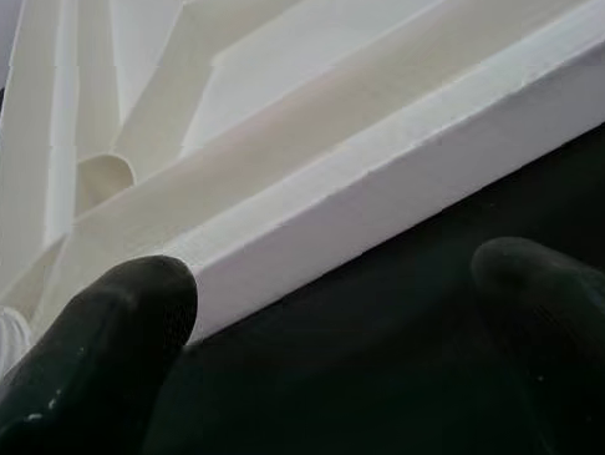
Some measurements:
What's the camera depth reading for the point at x=463, y=232?
approx. 16.8 cm
the depth at the point at x=138, y=426?
approx. 7.4 cm
Depth of the point at x=102, y=332 from the viewer?
approx. 6.7 cm
Please report the distance between the lens and the point at x=288, y=374.
approx. 17.5 cm
What is the distance between the camera and the point at x=437, y=92?
approx. 15.7 cm
please estimate depth for the point at x=382, y=281
approx. 17.5 cm
What's the range from the camera to the point at x=344, y=438?
approx. 15.7 cm
how far apart the point at x=437, y=92 and the point at x=102, y=332
approx. 12.6 cm
